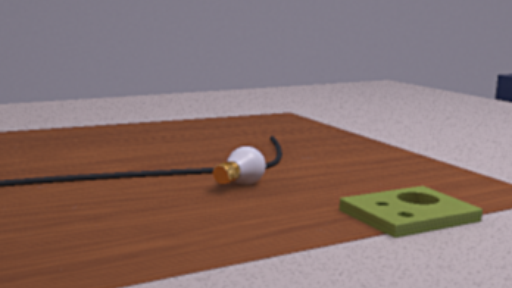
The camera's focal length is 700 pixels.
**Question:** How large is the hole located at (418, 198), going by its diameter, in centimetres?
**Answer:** 2.8

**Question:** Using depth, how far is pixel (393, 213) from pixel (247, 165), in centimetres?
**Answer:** 11.4

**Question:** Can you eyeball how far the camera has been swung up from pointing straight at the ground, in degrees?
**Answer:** 77

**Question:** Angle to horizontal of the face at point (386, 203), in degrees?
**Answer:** 2

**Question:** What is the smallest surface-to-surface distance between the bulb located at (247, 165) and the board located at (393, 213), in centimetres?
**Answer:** 6.9

